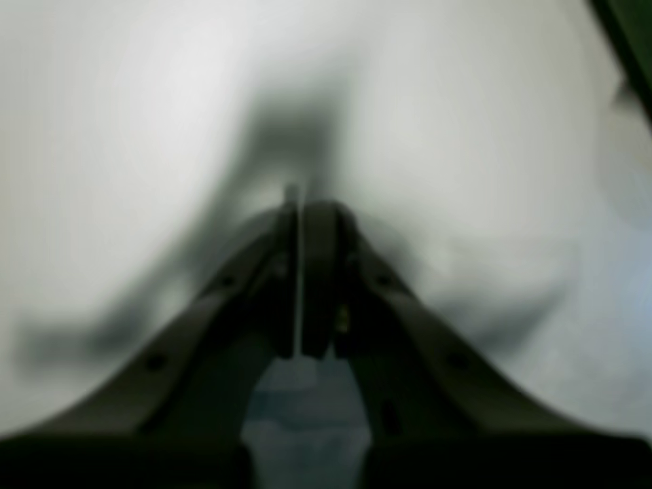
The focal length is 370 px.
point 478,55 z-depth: 4 inches
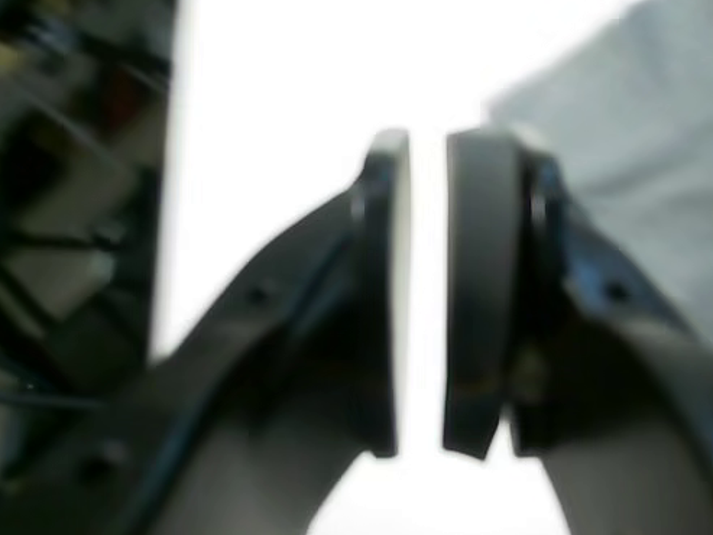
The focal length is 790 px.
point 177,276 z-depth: 19 inches
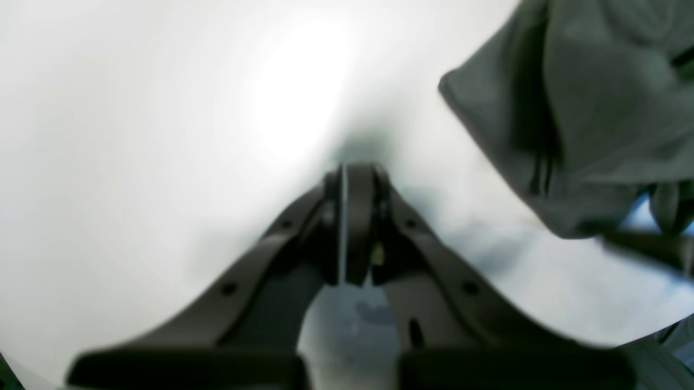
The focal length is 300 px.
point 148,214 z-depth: 7 inches
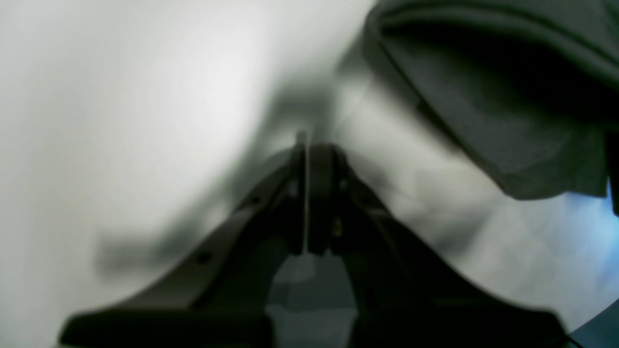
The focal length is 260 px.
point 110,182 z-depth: 4 inches
